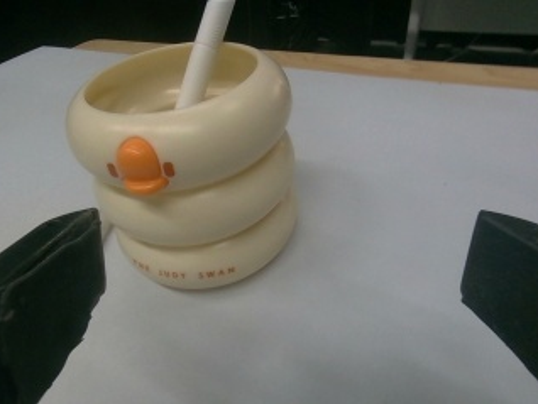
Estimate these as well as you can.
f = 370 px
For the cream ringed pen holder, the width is 0.09m.
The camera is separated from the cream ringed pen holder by 0.14m.
